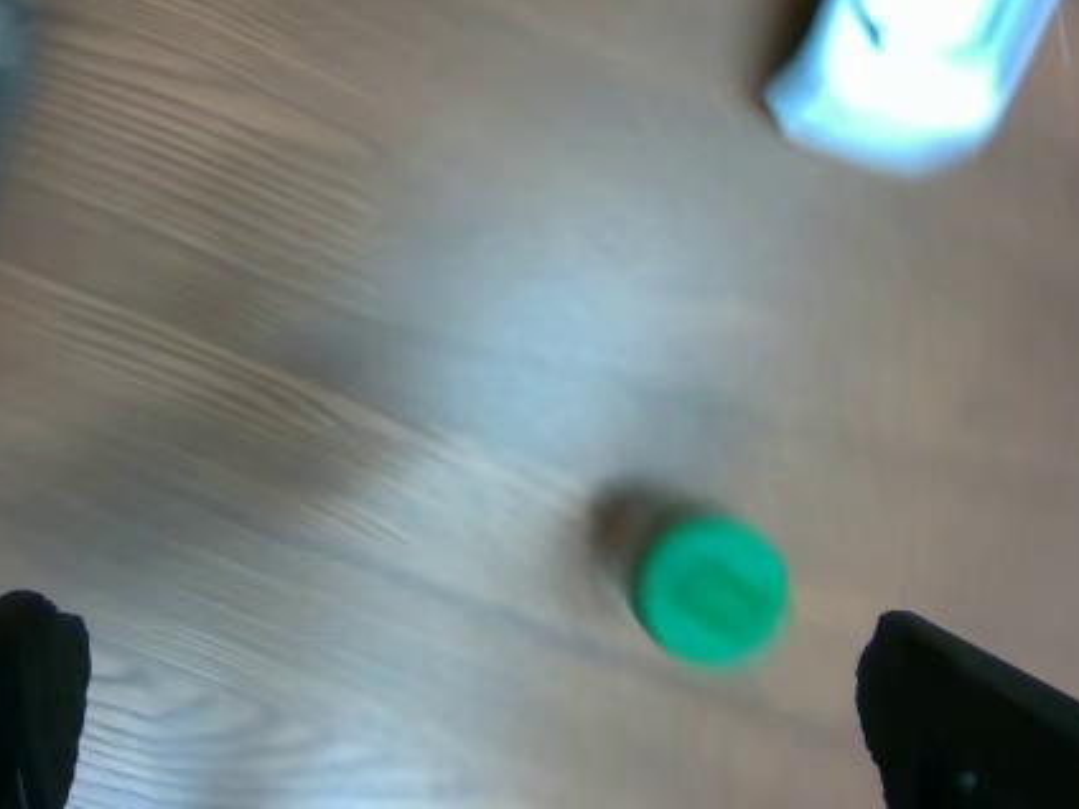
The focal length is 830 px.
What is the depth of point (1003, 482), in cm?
46.3
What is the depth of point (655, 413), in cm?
43.8
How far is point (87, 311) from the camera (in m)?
0.402
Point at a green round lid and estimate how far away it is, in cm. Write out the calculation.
Location: (708, 578)
Endpoints: (658, 537), (764, 643)
Span in the image = √((764 − 658)² + (643 − 537)²) = 150 px
Physical span ≈ 6.8 cm
Distance = focal length × physical span / span in the image = 830 × 6.8 / 150 = 37.6 cm
